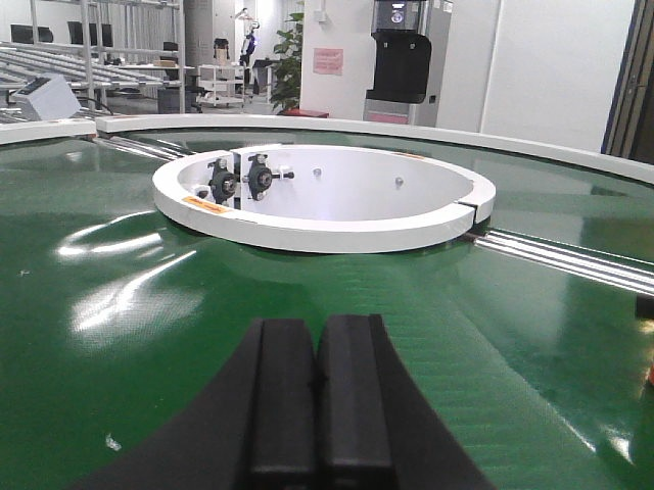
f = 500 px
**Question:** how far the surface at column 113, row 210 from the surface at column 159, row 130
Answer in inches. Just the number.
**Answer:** 30

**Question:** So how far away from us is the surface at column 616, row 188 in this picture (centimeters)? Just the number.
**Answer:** 109

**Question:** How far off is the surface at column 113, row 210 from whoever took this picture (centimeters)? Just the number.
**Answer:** 76

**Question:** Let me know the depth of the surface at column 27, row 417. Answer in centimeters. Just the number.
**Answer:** 34

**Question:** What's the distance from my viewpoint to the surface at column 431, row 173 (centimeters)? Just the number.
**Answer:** 107

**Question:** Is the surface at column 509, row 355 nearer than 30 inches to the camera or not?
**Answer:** yes

